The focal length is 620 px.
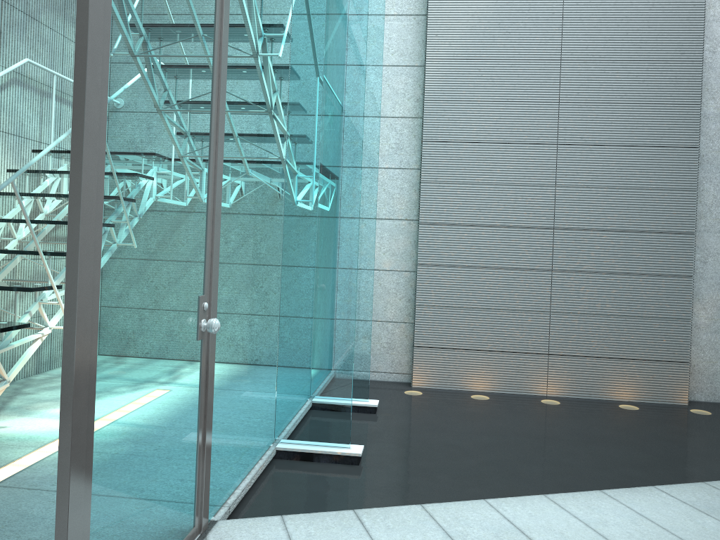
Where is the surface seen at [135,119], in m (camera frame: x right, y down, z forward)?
(-0.55, -0.31, 1.52)

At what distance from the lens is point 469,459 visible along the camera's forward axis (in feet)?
10.3

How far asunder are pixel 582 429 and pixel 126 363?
3.04m

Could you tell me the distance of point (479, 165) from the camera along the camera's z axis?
466 cm

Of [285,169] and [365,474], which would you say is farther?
[285,169]

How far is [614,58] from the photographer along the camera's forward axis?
455 centimetres

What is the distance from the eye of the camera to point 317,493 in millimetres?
2623

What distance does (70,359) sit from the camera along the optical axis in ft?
4.21

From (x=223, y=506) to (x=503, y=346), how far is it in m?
2.81

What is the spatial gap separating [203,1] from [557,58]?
133 inches

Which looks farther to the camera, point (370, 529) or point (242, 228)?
point (242, 228)

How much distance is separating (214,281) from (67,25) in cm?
343

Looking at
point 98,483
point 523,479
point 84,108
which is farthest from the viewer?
point 523,479

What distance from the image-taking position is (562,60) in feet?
15.1

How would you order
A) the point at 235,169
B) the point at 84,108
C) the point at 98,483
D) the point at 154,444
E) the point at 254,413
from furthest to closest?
the point at 254,413 > the point at 235,169 > the point at 154,444 > the point at 98,483 > the point at 84,108

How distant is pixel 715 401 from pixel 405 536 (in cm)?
355

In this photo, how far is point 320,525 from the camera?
2.19 metres

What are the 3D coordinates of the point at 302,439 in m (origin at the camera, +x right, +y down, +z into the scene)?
(-0.28, 0.94, 3.06)

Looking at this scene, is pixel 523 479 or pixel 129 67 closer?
pixel 129 67

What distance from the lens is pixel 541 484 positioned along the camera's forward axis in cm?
283

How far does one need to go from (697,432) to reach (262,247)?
294 cm

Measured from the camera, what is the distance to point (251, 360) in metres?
2.62

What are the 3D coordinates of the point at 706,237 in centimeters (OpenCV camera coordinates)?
(259, -8, 466)
